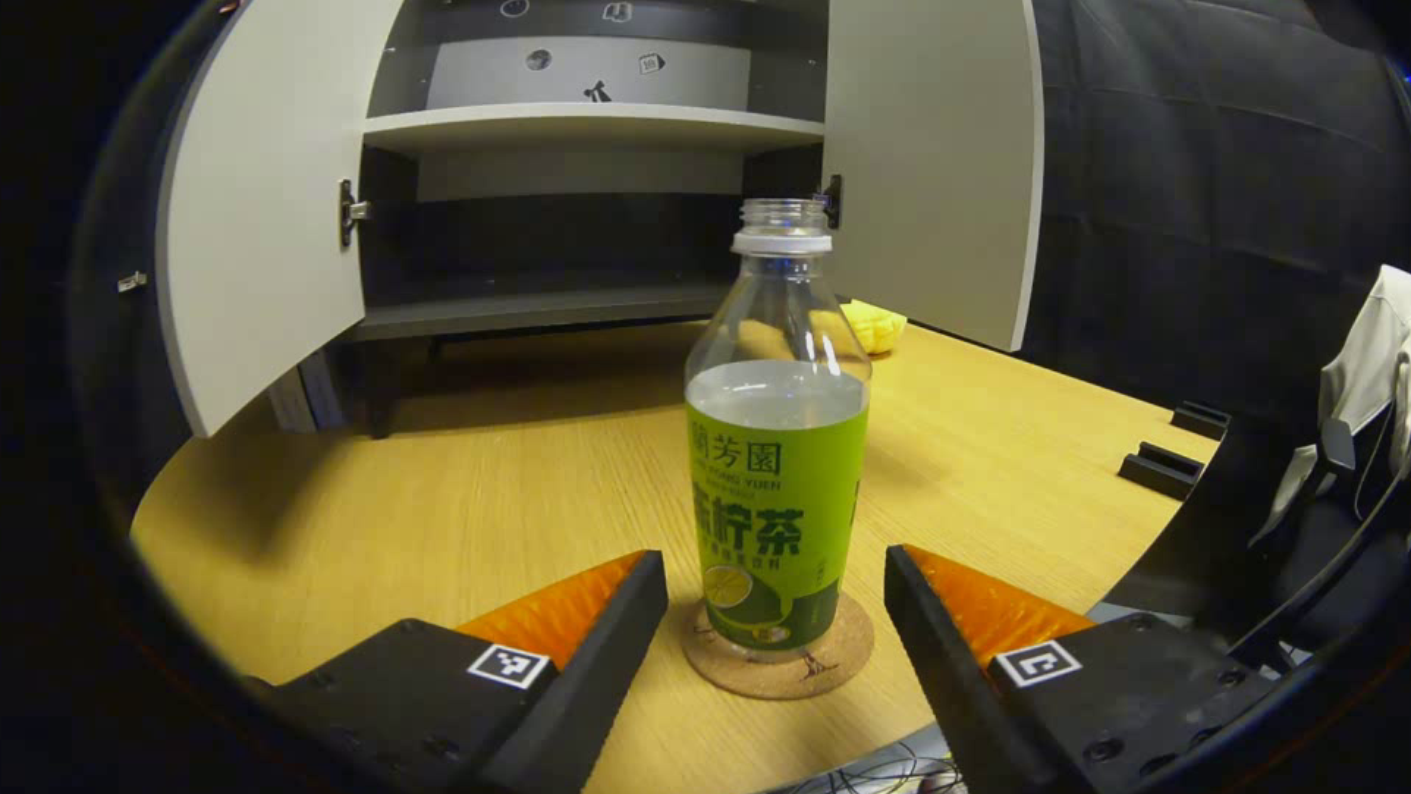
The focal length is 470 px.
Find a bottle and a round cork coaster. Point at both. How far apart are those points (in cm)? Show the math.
Bottle: pixel (779, 370), depth ≈ 14.4 cm
Round cork coaster: pixel (817, 671), depth ≈ 17.1 cm
Offset in the image plane ≈ 17.2 cm
Depth offset = 17.1 − 14.4 = 2.7 cm
Total distance = √(offset in the image plane² + depth offset²) = √(17.2² + 2.7²) = 17.4 cm
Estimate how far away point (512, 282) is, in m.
0.50
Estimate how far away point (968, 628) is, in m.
0.09
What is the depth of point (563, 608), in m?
0.10
